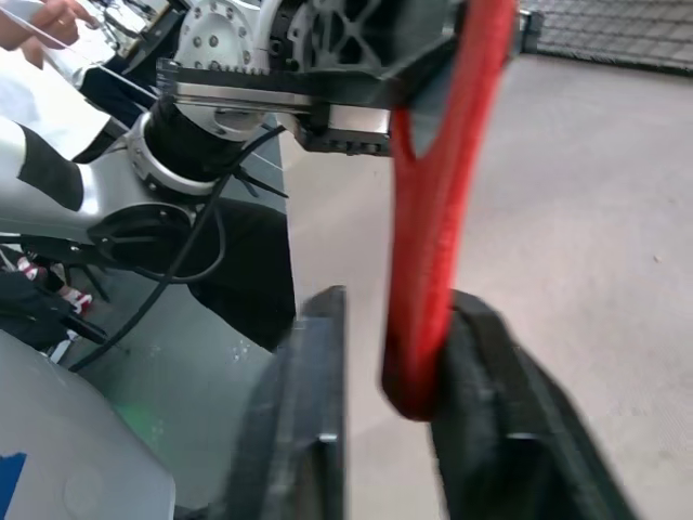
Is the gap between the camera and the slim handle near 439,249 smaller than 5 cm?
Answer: no
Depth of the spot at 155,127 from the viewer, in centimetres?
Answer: 26.0 cm
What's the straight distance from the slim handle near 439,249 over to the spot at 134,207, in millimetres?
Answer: 269 mm
